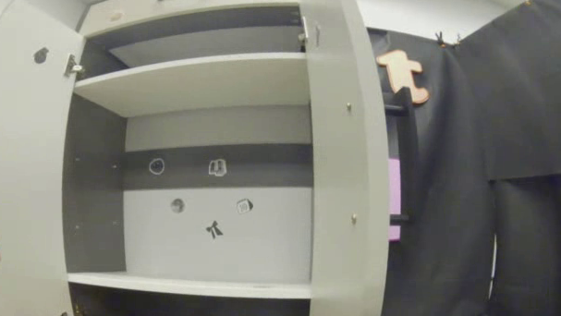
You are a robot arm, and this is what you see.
the spot at (292, 202) further than 2 m from cam
Options: Yes | No
No

quick q: the spot at (140, 124) under 1.5 m from the cam?
Options: Yes | No
Yes

how far is the spot at (292, 202) from the spot at (334, 144) in real life
Options: 0.209 m | 0.445 m
0.445 m

How far do you reckon the spot at (140, 124) is from the spot at (423, 314)?
Options: 0.663 m | 1.158 m
1.158 m

Between the spot at (71, 118) and the spot at (100, 102), which is at greater depth?
Options: the spot at (71, 118) | the spot at (100, 102)
the spot at (100, 102)

Distance from the spot at (100, 102) to the spot at (151, 20)?
Options: 0.247 m | 0.059 m | 0.503 m | 0.121 m
0.247 m

